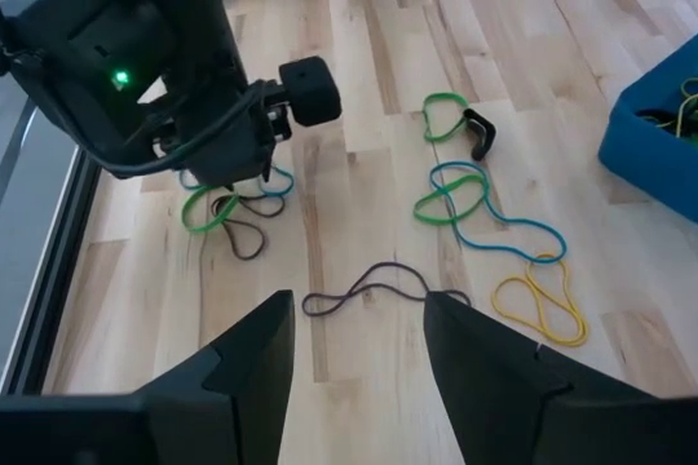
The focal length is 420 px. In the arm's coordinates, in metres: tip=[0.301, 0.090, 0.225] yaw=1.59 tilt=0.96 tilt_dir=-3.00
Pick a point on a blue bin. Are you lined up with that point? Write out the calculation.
Blue bin: at (657, 160)
Spot straight below the gripper: (394, 440)
Gap right in the image ≈ 0.225 m
Gap up in the image ≈ 0.187 m
Image right, in the arm's axes = (cos(yaw), sin(yaw)) = (cos(1.59), sin(1.59)) = (-0.019, 1.000)
Image up, in the arm's axes = (-sin(yaw), cos(yaw)) = (-1.000, -0.019)
Move = gap right × image right + gap up × image up = 0.225 × (-0.019, 1.000) + 0.187 × (-1.000, -0.019) = (-0.191, 0.221) m
Goal = tip + move = (0.301, 0.090) + (-0.191, 0.221) = (0.110, 0.311) m
Length of the move = √((-0.191)² + 0.221²) = 0.292 m
Lined up (within 0.02 m)? 0.292 ≥ 0.02, so no
